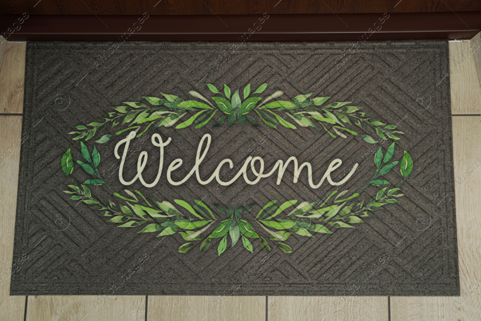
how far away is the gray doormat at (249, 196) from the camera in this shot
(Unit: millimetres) 769 mm.
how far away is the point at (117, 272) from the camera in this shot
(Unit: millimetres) 754 mm.
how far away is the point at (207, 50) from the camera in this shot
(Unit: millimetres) 792 mm.
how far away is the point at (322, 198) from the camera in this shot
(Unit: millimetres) 766 mm.
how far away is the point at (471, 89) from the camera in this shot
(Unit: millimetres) 782 mm.
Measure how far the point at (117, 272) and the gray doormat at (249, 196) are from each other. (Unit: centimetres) 26.0 cm.
